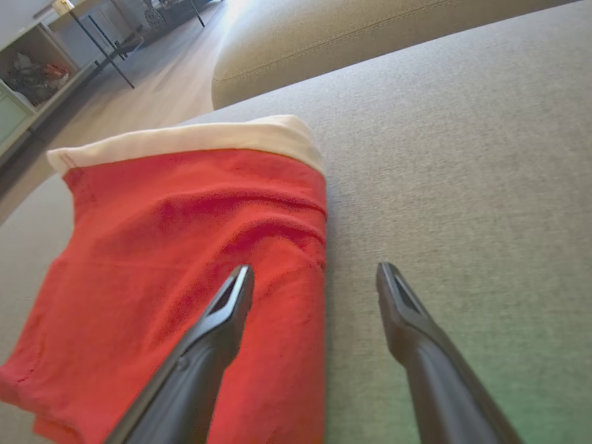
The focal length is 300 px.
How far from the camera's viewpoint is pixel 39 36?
1940 mm

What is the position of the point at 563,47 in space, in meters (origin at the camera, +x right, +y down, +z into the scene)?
(0.183, -0.120, 0.197)

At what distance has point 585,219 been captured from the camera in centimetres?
12.6

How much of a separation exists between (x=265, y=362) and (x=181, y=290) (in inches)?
1.89

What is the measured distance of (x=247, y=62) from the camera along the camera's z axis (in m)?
0.528

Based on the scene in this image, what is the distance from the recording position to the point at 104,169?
17.5cm

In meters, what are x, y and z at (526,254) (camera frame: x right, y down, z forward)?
(0.100, 0.014, 0.128)

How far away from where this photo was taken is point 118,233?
0.504ft

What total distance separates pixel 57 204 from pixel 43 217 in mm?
21

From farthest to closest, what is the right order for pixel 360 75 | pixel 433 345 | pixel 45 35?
pixel 45 35
pixel 360 75
pixel 433 345

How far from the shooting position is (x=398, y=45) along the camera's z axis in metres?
0.453

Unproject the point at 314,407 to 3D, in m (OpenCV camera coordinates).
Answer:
(0.007, 0.069, 0.114)

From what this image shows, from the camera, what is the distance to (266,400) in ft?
0.364

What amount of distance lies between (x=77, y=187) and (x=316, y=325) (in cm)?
15.8

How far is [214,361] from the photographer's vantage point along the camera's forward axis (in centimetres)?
7.8

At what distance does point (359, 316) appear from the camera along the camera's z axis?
0.464 feet

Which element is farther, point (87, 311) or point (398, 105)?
point (398, 105)

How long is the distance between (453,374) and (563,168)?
0.455ft

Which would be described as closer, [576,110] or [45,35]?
[576,110]

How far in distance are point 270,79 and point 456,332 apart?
498mm

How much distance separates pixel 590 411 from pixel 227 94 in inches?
23.16

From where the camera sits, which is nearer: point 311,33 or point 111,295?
point 111,295

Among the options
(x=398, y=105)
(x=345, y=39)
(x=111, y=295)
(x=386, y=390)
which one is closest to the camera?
(x=386, y=390)
